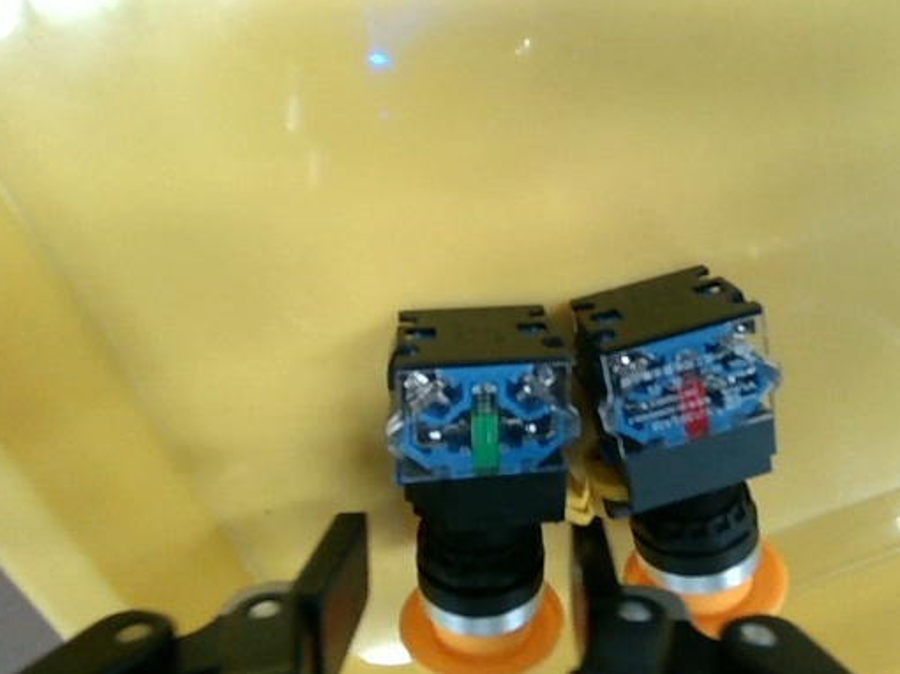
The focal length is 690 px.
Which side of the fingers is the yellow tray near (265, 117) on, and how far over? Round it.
Left by 4 cm.

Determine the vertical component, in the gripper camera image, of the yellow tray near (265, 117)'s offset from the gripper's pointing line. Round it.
Up by 10 cm.

